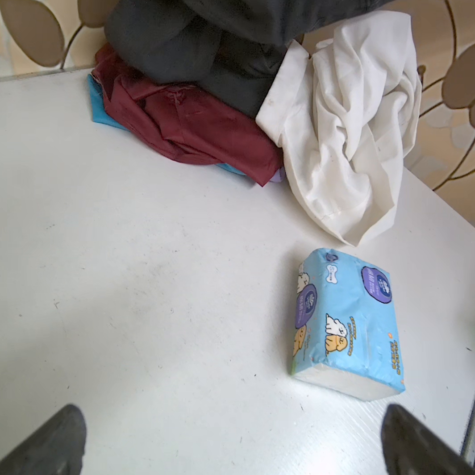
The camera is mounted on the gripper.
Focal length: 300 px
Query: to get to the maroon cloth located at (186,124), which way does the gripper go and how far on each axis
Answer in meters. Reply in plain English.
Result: 0.068 metres to the left, 0.044 metres up and 0.421 metres forward from the fingertips.
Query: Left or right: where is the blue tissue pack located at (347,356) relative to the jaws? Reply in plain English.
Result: Looks like right.
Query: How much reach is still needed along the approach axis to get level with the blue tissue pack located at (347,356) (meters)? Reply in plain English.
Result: That'd be 0.147 metres.
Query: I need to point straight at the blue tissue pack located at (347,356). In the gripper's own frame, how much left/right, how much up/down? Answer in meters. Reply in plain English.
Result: Aligning the claw with the blue tissue pack located at (347,356) in the gripper's frame takes 0.108 metres to the right and 0.123 metres down.
